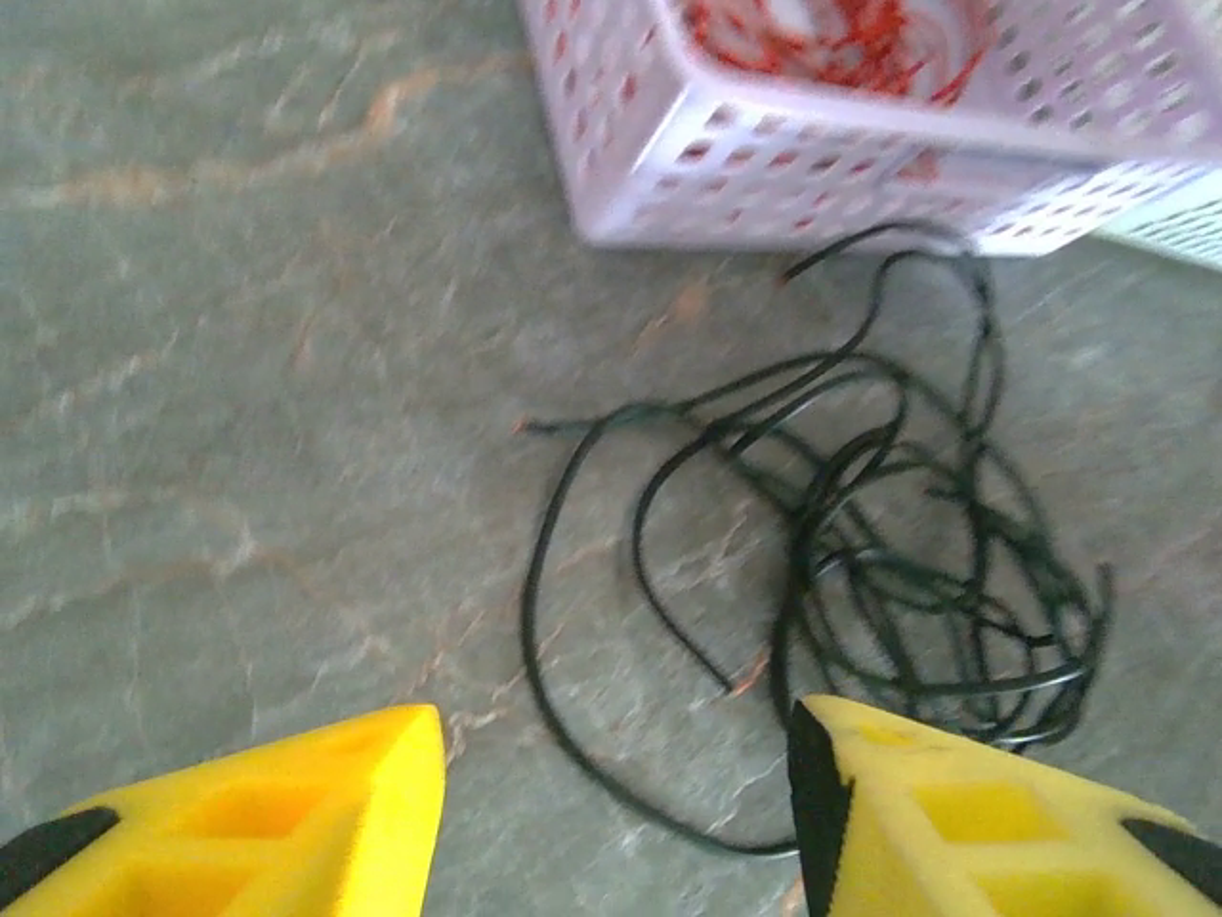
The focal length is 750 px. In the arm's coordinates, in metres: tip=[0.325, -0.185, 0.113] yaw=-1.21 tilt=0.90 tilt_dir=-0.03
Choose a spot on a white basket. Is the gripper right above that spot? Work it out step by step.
White basket: pixel (1089, 113)
Where the gripper would land: (434, 740)
Offset right in the picture ~ 0.251 m
Offset up in the picture ~ 0.249 m
Picture right, in the arm's axes = (cos(yaw), sin(yaw)) = (cos(-1.21), sin(-1.21)) = (0.353, -0.936)
Picture up, in the arm's axes = (-sin(yaw), cos(yaw)) = (0.936, 0.353)
Move = offset right * picture right + offset up * picture up = 0.251 * (0.353, -0.936) + 0.249 * (0.936, 0.353) = (0.322, -0.147) m
New position = tip + move = (0.325, -0.185) + (0.322, -0.147) = (0.647, -0.332) m
Length of the move = sqrt(0.322**2 + (-0.147)**2) = 0.354 m
Lined up (within 0.02 m)? 0.354 >= 0.02, so no
